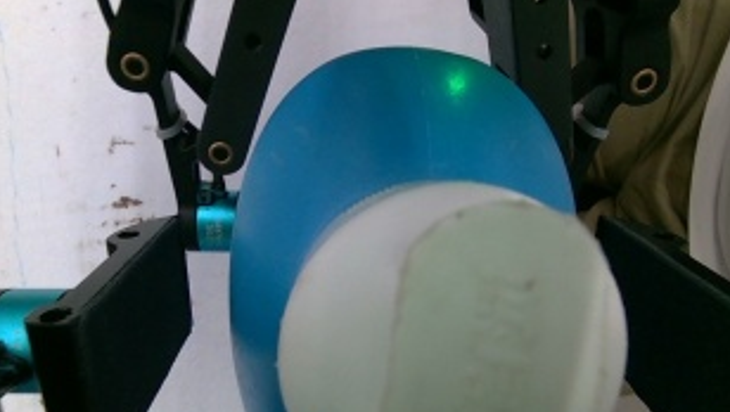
Identify the one closer to the camera: point (119, 266) or point (27, 22). point (119, 266)
how far apart point (100, 103) and point (200, 273)
(Unit: inches) 4.4 inches
Guess how far point (91, 107) is from the lens. (Unit: inches) 11.2 inches
Depth of point (100, 103) from the viewer? (Unit: inches) 11.2 inches
Checking: how far is point (58, 3) from point (119, 266)? (Unit: inches) 10.6 inches
From where the camera is, is point (58, 3) the more distant one compared to point (667, 344)? Return a boolean. true
